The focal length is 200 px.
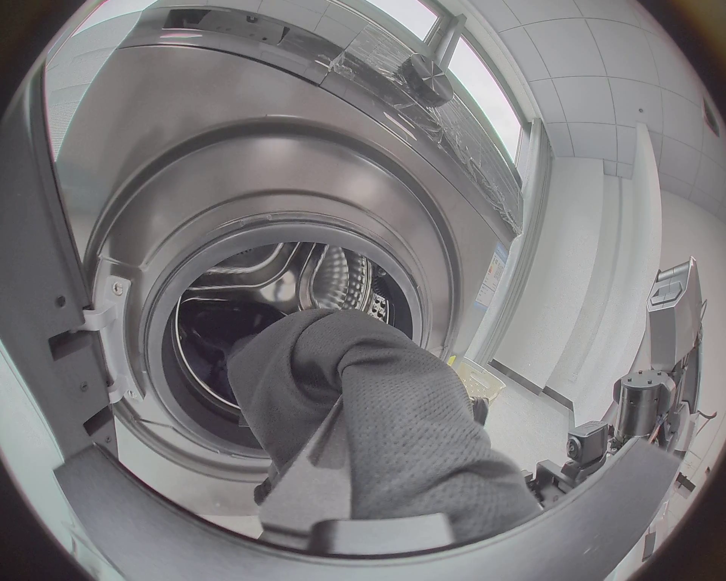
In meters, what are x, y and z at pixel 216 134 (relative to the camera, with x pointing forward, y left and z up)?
(0.093, 0.101, 0.108)

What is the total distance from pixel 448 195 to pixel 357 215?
0.111m

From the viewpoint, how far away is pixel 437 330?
0.933 feet

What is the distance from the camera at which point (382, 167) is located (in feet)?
0.529

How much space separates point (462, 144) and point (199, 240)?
0.882ft

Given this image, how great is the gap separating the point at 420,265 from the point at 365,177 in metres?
0.115

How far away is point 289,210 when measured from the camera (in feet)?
0.462

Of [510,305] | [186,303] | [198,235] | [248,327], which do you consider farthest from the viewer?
[510,305]

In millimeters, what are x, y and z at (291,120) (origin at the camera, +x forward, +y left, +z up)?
(111, 51, 124)

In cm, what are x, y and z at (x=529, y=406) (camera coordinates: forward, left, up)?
(124.0, -146.9, -102.4)

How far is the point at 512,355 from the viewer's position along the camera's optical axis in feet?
6.303

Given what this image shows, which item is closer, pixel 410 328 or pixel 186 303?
pixel 410 328

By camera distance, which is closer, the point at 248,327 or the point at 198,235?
the point at 198,235

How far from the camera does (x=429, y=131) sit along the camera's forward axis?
0.154 meters

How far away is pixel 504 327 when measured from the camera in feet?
6.471

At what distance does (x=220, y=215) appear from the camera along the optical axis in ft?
0.391

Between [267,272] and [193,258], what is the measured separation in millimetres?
298

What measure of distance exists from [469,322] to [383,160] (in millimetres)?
284

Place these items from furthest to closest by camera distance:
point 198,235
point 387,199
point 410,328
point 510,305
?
point 510,305
point 410,328
point 387,199
point 198,235

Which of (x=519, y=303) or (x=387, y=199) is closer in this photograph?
(x=387, y=199)

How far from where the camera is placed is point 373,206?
0.571 ft

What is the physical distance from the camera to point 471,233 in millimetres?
235

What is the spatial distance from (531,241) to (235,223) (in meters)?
2.495
